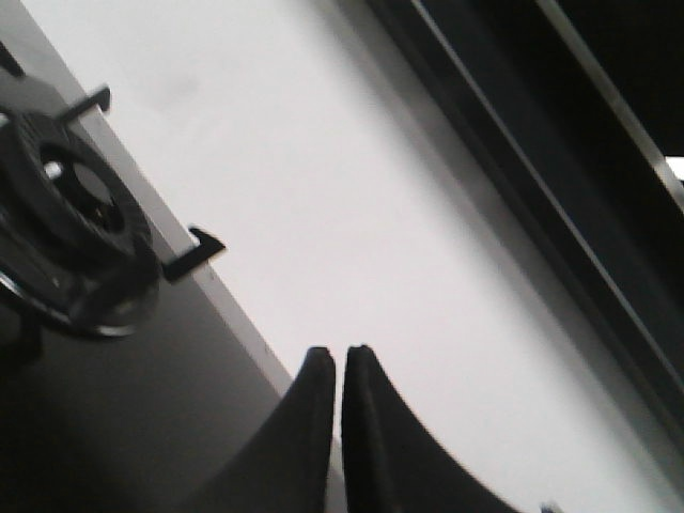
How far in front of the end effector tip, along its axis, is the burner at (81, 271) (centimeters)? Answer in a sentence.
Projected onto the approach axis, the distance from the fingertips to the burner at (81, 271) comes to 16.9cm.

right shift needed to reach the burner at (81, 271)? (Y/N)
N

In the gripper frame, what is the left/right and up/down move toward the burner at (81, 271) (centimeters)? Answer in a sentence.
Aligning the claw with the burner at (81, 271) in the end effector's frame takes 14.0cm to the left and 4.9cm down.

